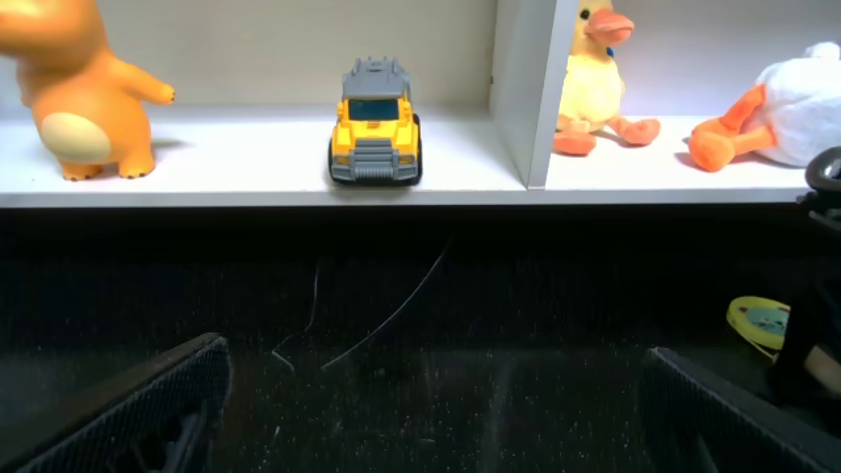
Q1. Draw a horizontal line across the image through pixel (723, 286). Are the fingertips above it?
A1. No

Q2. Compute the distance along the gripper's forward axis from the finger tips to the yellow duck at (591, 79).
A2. Around 11.7 inches

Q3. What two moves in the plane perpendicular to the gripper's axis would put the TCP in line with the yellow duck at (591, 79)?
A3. Right 4.9 inches, up 1.4 inches

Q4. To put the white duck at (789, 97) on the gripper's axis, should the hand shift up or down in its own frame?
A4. Up

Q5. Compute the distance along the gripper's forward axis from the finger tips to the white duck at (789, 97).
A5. Around 10.0 inches

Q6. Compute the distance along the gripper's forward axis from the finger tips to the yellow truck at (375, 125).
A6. Around 8.1 inches

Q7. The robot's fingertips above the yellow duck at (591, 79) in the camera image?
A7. No

